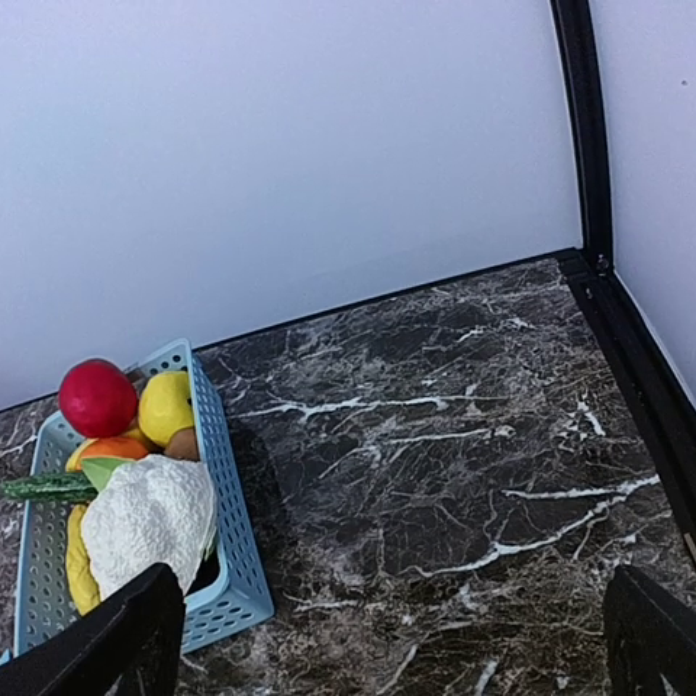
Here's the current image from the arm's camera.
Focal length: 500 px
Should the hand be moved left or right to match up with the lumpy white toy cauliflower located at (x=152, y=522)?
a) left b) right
a
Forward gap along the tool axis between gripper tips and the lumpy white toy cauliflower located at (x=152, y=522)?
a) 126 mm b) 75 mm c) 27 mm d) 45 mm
a
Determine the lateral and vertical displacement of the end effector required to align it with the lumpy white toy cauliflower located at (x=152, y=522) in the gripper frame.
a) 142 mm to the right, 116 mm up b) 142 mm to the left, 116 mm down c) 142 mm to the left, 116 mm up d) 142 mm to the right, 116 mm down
b
